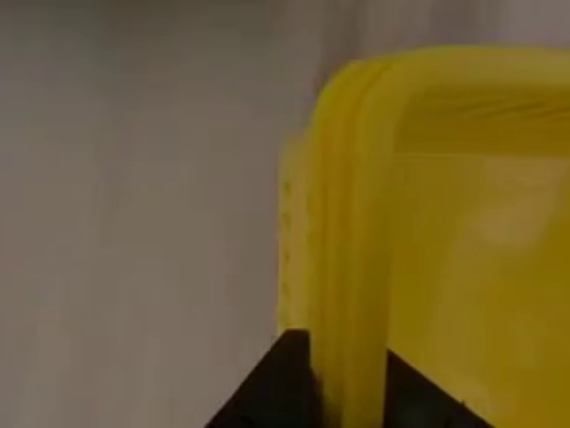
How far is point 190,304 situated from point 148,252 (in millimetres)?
24

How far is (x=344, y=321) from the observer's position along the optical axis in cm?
7.9

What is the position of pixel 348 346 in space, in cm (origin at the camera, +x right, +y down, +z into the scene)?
(0.8, 1.7, 7.9)

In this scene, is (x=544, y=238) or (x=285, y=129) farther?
(x=285, y=129)

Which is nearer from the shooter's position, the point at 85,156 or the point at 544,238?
the point at 544,238

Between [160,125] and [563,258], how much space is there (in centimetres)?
13.2

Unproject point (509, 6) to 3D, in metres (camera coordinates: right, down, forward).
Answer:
(0.078, -0.072, 0.222)

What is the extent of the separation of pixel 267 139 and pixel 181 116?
0.03m

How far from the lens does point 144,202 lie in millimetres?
217

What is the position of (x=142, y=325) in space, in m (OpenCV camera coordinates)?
(-0.052, 0.041, 0.223)

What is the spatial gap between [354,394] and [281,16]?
15.5 cm

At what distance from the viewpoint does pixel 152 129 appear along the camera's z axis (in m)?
0.21

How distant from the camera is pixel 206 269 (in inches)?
8.59

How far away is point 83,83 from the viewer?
0.21 meters

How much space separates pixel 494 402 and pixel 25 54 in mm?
182

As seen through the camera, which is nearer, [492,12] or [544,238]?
[544,238]

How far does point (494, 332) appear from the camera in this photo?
0.512 feet

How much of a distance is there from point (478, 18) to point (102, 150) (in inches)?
5.48

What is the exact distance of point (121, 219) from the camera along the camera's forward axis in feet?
0.72

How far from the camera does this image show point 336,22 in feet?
0.75

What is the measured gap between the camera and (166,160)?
0.21 m
